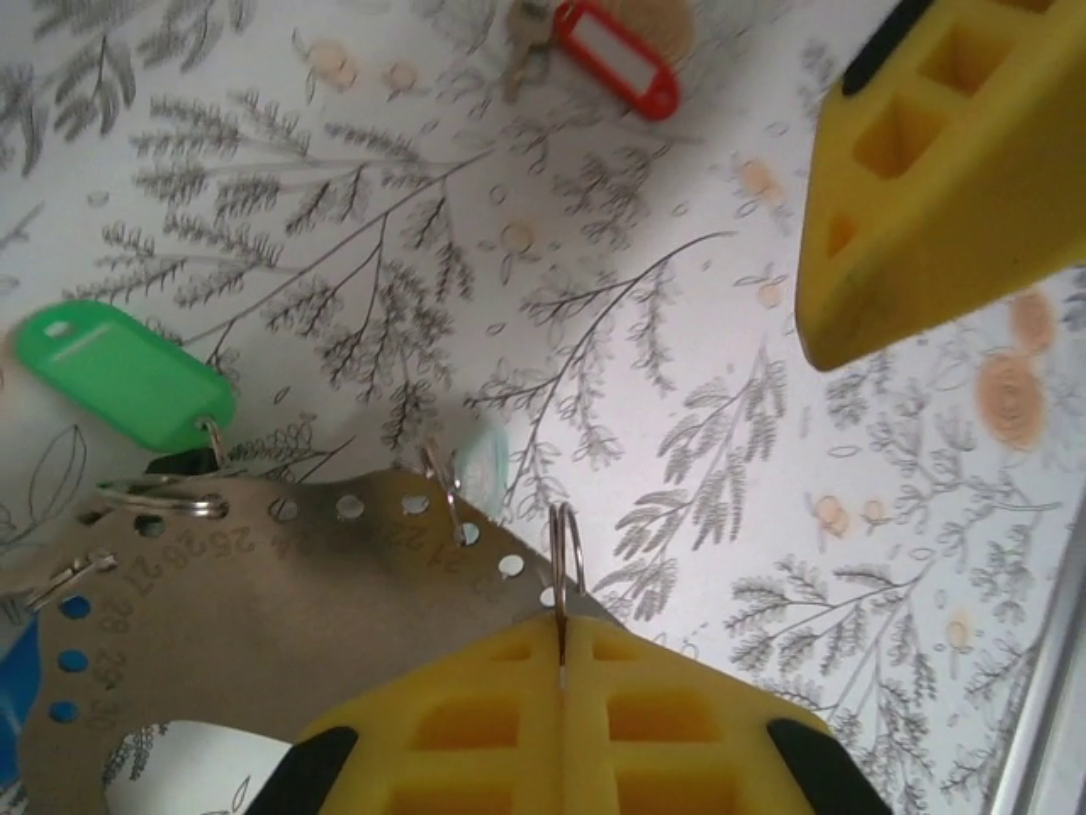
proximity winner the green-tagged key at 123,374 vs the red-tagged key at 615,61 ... green-tagged key
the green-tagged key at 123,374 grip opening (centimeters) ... 2.1
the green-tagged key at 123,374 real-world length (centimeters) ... 4.3
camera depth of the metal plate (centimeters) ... 11.3
